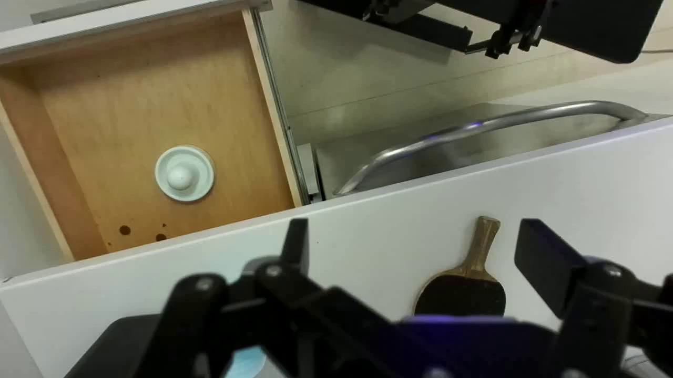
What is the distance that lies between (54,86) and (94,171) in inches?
5.92

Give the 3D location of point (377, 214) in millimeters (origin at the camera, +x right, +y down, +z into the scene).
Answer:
(58, 38, 596)

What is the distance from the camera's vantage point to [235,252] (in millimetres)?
596

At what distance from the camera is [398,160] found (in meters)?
0.674

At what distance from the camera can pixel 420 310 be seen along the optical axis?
647 millimetres

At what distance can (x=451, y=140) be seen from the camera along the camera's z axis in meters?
0.658

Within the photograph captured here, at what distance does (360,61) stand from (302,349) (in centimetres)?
128.5

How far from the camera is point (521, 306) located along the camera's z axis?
26.39 inches

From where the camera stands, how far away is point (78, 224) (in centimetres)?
66.4

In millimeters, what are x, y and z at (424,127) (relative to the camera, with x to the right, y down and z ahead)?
(291, -216, 1322)

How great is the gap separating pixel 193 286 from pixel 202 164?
61.8 centimetres

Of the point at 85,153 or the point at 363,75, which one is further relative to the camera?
the point at 363,75

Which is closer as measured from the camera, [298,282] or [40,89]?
[298,282]

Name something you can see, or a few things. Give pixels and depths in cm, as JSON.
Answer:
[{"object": "metal rail", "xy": [473, 128], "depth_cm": 65.2}, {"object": "white countertop", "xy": [368, 247], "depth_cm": 61.2}]

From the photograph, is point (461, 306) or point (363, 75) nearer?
point (461, 306)

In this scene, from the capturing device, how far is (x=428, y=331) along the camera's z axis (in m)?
0.092

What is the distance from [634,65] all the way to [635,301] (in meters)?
1.642

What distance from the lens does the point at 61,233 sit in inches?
24.24
